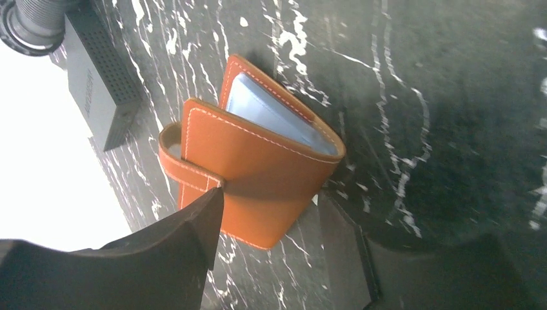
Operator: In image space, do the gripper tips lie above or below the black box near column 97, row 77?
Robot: below
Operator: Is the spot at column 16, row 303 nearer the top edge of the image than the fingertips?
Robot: no
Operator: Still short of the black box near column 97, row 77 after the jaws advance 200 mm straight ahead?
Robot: no
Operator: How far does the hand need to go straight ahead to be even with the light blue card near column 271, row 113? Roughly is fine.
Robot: ~2 cm
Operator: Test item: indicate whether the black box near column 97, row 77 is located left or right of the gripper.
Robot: left
